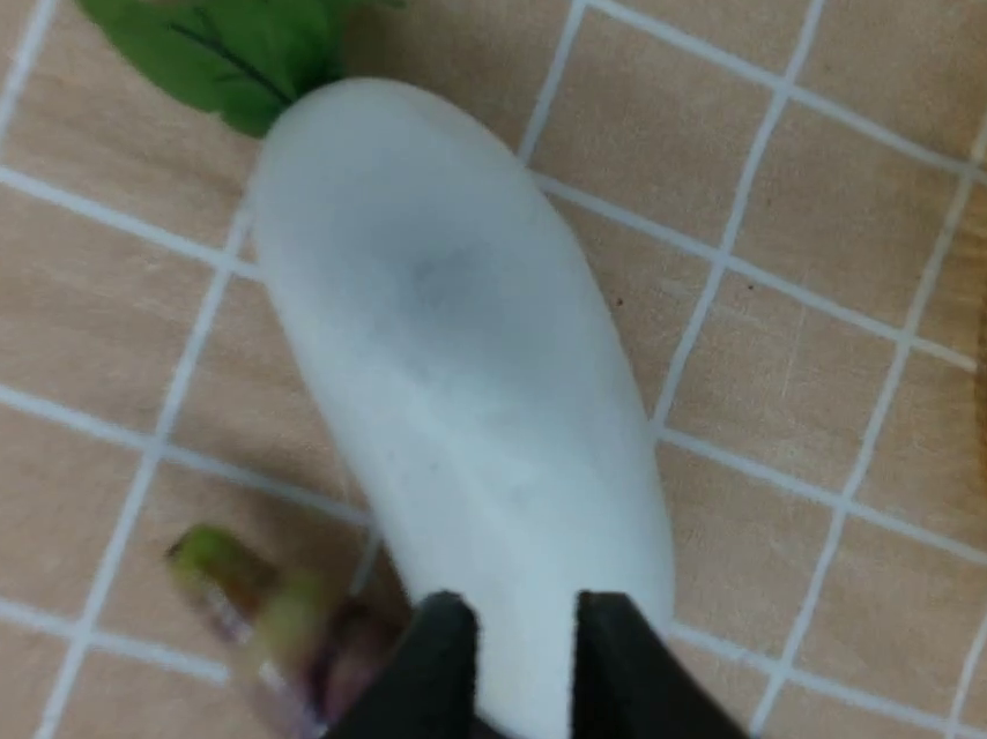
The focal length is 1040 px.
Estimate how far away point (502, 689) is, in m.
0.197
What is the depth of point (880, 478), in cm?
24.9
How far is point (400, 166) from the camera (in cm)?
18.1
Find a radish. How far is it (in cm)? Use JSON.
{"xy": [442, 312], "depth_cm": 17.8}
